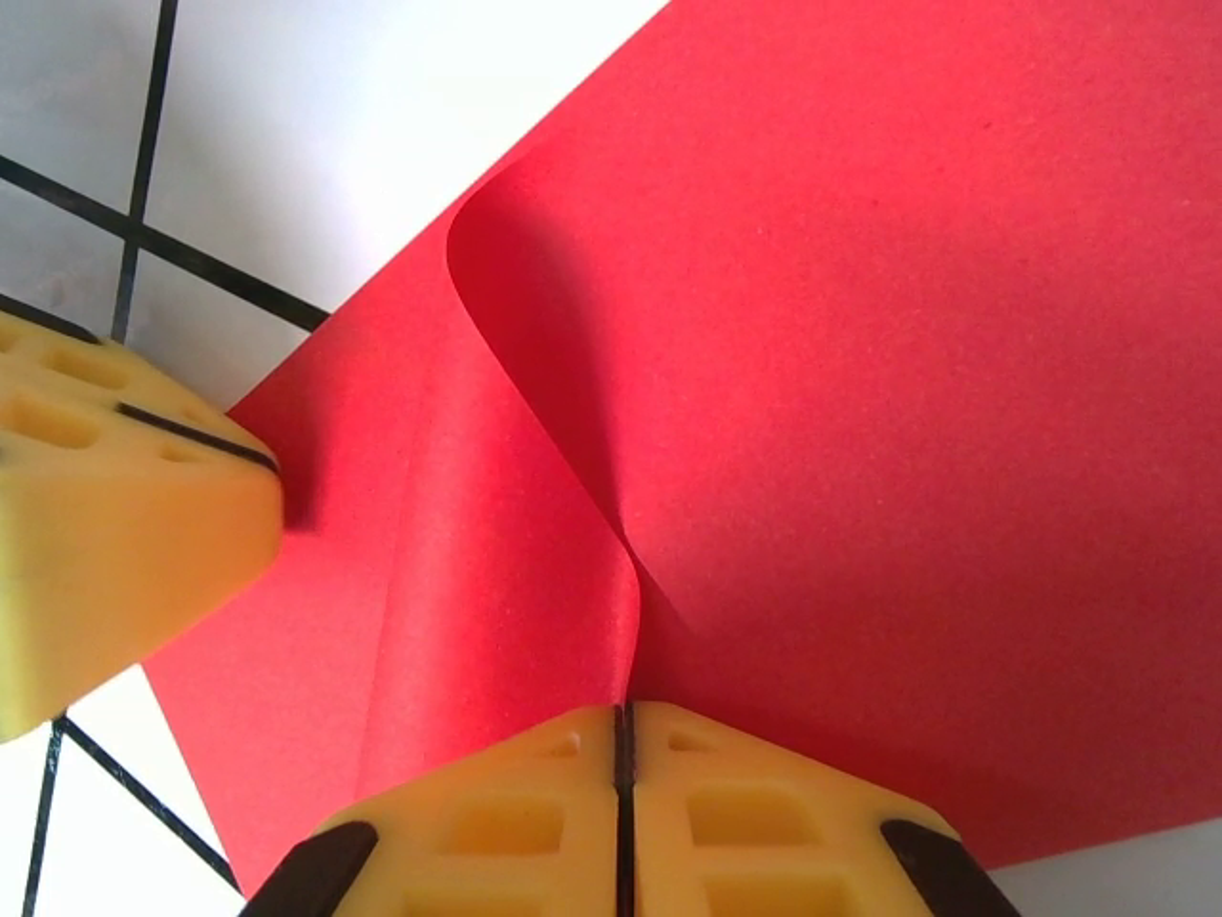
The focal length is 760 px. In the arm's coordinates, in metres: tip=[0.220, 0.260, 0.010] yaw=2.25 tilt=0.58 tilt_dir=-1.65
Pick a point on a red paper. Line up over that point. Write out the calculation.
Red paper: pixel (829, 316)
Where the gripper would land: (634, 738)
Offset right in the picture ≈ 0.024 m
Offset up in the picture ≈ 0.051 m
Picture right, in the arm's axes = (cos(yaw), sin(yaw)) = (cos(2.25), sin(2.25)) = (-0.628, 0.778)
Picture up, in the arm's axes = (-sin(yaw), cos(yaw)) = (-0.778, -0.628)
Move = offset right × picture right + offset up × picture up = 0.024 × (-0.628, 0.778) + 0.051 × (-0.778, -0.628) = (-0.055, -0.013) m
New position = tip + move = (0.220, 0.260) + (-0.055, -0.013) = (0.165, 0.247) m
Length of the move = √((-0.055)² + (-0.013)²) = 0.057 m
Lined up to begin with (within 0.02 m)? 0.057 ≥ 0.02, so no
